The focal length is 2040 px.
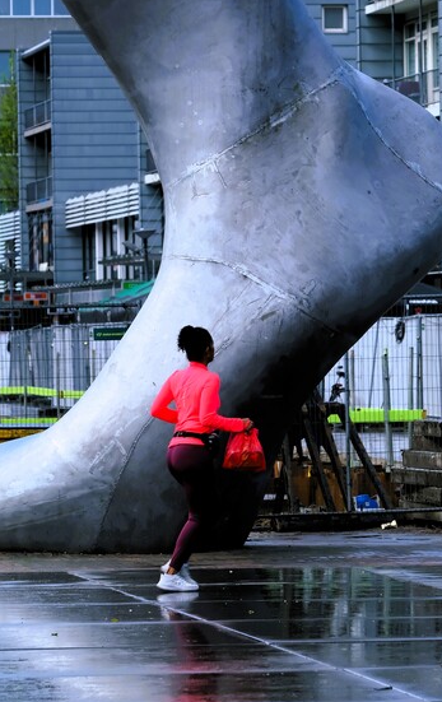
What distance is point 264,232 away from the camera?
15995 millimetres

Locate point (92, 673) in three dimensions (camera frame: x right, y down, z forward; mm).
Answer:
(-614, 1538, 9739)

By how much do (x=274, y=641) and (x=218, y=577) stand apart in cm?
368

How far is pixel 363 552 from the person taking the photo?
16817 mm

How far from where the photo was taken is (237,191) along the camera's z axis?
16098mm

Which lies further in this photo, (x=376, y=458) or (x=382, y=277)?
(x=376, y=458)

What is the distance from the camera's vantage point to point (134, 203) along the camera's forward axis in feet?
242

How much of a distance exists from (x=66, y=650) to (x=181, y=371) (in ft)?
12.8

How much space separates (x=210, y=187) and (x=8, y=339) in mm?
11109

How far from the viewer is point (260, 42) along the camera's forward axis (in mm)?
16086

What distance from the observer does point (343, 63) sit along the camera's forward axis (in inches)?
659

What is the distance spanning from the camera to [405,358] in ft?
96.6

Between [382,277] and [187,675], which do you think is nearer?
[187,675]

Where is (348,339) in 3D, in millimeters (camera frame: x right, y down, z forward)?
(1022, -92, 16371)

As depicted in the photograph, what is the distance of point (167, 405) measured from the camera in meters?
14.4

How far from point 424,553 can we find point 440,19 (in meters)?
35.0

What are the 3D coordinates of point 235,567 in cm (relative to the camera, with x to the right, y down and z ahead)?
(11, 164, 1542)

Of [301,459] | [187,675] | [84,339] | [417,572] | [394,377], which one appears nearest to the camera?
[187,675]

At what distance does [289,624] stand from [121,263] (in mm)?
49142

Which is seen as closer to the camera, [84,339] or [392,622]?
[392,622]

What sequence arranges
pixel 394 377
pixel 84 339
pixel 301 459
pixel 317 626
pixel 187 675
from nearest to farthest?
pixel 187 675 < pixel 317 626 < pixel 301 459 < pixel 84 339 < pixel 394 377

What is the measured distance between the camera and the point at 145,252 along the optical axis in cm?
5005

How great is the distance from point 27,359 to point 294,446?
20.5 feet
